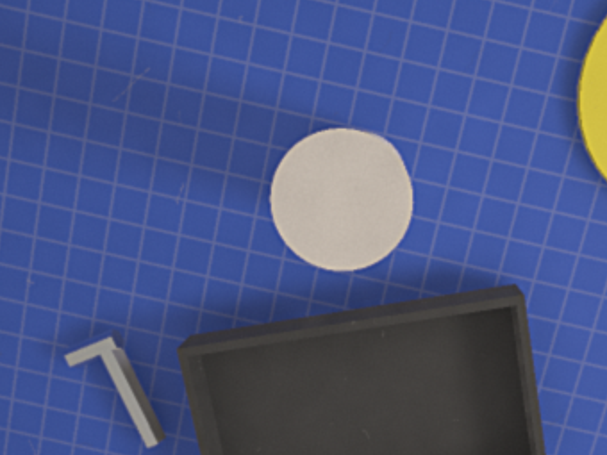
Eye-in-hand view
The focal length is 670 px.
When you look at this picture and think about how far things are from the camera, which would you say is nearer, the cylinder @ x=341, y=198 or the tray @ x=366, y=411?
The cylinder, I think.
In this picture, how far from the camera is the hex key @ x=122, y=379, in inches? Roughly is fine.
About 10in from the camera.
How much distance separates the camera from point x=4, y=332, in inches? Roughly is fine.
Around 11in.
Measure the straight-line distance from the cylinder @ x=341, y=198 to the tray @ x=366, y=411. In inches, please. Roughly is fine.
Around 5in.
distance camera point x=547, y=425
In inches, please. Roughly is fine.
About 10in from the camera.
